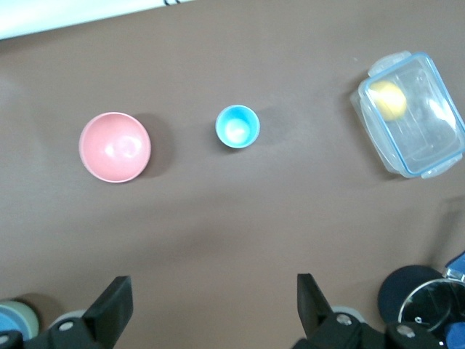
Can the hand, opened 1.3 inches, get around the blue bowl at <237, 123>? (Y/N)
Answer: N
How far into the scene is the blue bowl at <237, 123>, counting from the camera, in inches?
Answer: 22.4 inches, roughly.
